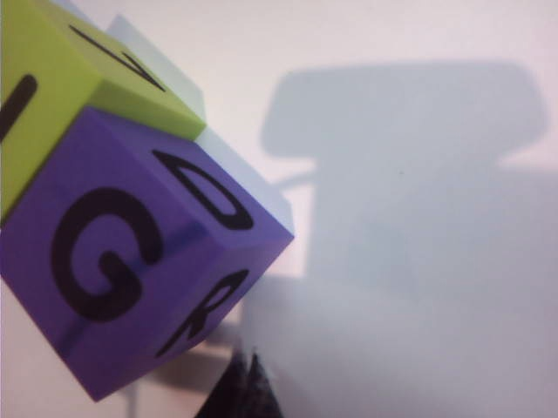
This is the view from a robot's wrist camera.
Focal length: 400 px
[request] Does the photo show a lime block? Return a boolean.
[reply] True
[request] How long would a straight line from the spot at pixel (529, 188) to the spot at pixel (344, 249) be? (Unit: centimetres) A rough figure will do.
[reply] About 5 cm.
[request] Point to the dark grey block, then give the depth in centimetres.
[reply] No dark grey block in view.
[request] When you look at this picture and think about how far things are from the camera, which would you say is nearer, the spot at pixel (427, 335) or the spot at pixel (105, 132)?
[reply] The spot at pixel (105, 132).
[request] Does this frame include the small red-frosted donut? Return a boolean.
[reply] False
